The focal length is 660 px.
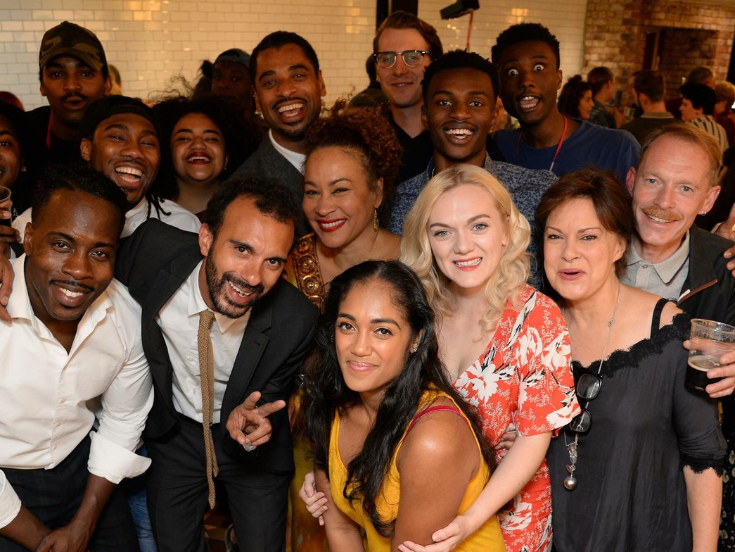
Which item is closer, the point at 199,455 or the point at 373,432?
the point at 373,432

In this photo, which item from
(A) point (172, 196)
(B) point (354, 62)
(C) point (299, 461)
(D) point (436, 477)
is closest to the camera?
(D) point (436, 477)

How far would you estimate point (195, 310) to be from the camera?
8.34 feet

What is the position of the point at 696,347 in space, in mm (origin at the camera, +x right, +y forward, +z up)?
(1055, 2149, -229)

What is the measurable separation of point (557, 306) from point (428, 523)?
2.86 ft

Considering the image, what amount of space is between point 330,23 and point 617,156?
4943 millimetres

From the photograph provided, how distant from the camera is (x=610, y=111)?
9.10 meters

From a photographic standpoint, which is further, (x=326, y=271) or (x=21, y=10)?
(x=21, y=10)

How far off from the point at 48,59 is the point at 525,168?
277cm

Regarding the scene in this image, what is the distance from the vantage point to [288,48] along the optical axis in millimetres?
3550

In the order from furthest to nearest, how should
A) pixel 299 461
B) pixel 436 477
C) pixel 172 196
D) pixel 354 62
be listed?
pixel 354 62 → pixel 172 196 → pixel 299 461 → pixel 436 477

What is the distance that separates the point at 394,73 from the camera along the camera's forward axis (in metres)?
3.94

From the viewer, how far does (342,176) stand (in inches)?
115

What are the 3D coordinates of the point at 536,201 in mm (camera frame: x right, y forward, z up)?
(763, 3018, 339)

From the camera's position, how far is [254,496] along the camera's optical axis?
2.77m

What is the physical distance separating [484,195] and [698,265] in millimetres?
922

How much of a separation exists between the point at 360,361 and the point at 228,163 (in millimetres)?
2041

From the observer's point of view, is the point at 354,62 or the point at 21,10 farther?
the point at 354,62

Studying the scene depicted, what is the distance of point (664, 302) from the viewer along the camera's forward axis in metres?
2.35

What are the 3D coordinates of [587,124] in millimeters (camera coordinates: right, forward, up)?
(1249, 3792, 860)

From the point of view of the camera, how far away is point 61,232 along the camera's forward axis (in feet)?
7.32

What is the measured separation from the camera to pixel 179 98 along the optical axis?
148 inches

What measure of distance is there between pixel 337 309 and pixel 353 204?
0.74 m
